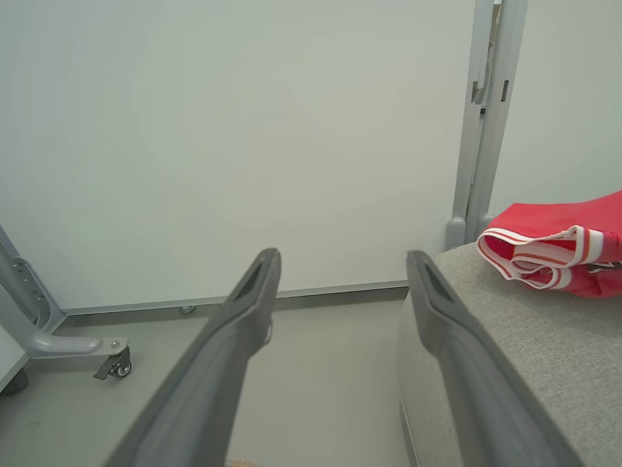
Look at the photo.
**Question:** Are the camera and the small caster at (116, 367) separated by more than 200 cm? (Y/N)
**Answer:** N

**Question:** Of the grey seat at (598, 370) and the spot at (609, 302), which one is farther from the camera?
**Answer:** the spot at (609, 302)

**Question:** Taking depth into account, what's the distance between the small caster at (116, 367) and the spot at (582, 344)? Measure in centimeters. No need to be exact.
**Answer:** approx. 78 cm

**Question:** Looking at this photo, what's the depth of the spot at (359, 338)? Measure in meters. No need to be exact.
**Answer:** approx. 0.70 m

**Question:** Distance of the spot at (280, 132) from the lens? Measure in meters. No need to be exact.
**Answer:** approx. 0.58 m

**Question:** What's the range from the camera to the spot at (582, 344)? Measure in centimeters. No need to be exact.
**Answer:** approx. 23 cm

